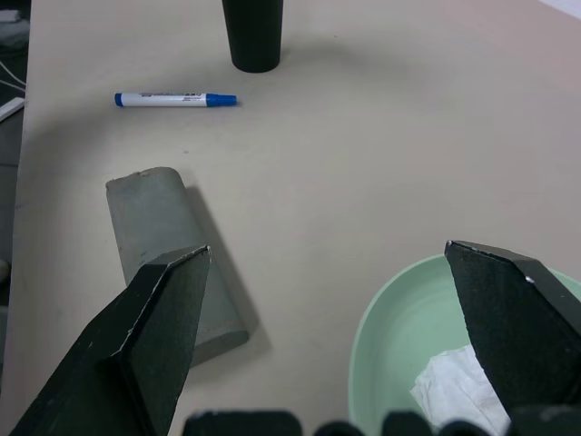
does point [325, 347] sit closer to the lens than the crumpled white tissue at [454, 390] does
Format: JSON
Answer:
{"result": false}
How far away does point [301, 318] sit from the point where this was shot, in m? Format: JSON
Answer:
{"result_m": 0.233}
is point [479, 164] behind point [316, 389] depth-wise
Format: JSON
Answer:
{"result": true}
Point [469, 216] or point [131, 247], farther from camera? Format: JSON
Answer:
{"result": "point [469, 216]"}
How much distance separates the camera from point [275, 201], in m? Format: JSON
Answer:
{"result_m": 0.294}
